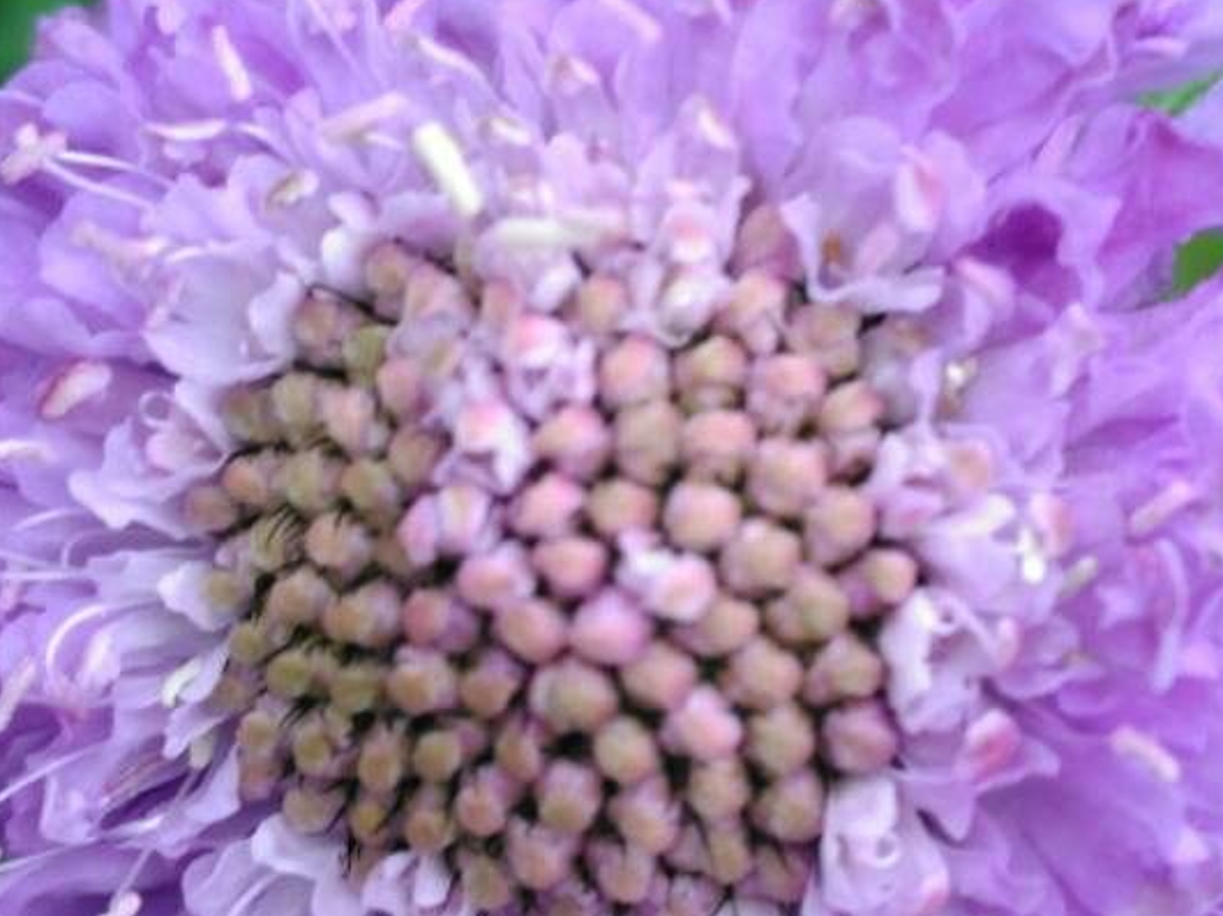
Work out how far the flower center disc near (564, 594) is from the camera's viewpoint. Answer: approximately 12.2 centimeters
